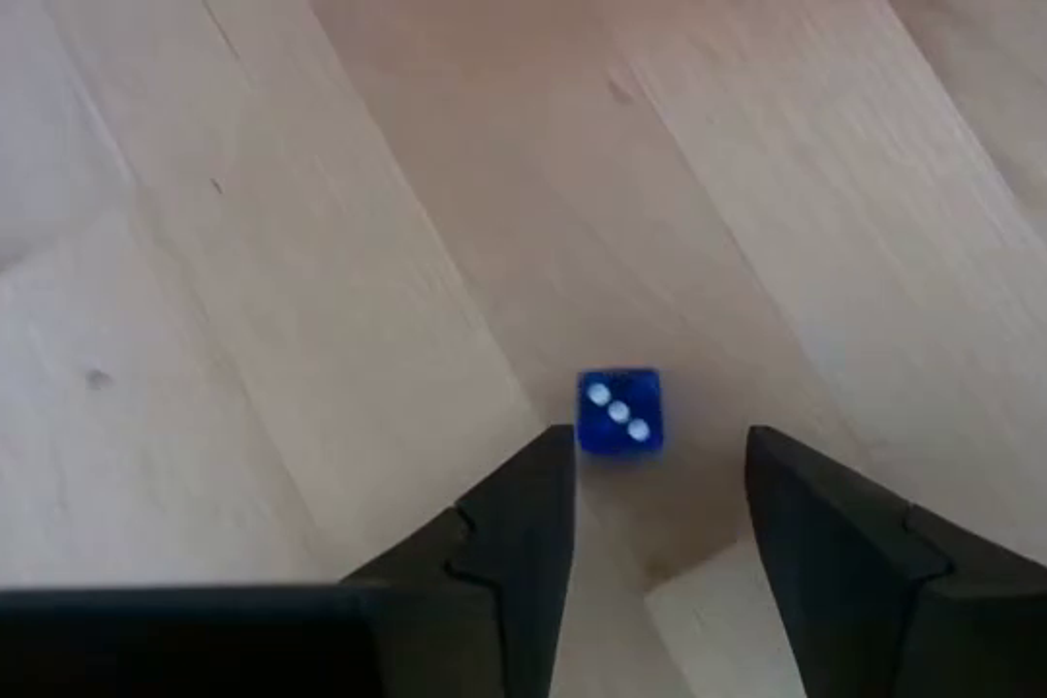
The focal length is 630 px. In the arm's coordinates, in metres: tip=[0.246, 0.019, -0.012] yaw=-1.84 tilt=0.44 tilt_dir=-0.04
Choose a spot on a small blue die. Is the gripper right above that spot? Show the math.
Small blue die: at (617, 412)
Where the gripper would land: (671, 455)
Error right in the picture ~ -0.008 m
Error up in the picture ~ 0.008 m
Picture right, in the arm's axes = (cos(yaw), sin(yaw)) = (cos(-1.84), sin(-1.84)) = (-0.266, -0.964)
Picture up, in the arm's axes = (-sin(yaw), cos(yaw)) = (0.964, -0.266)
Move = error right * picture right + error up * picture up = -0.008 * (-0.266, -0.964) + 0.008 * (0.964, -0.266) = (0.010, 0.006) m
New position = tip + move = (0.246, 0.019) + (0.010, 0.006) = (0.256, 0.025) m
Distance to move = sqrt(0.010**2 + 0.006**2) = 0.012 m
Lined up (within 0.02 m)? 0.012 < 0.02, so yes
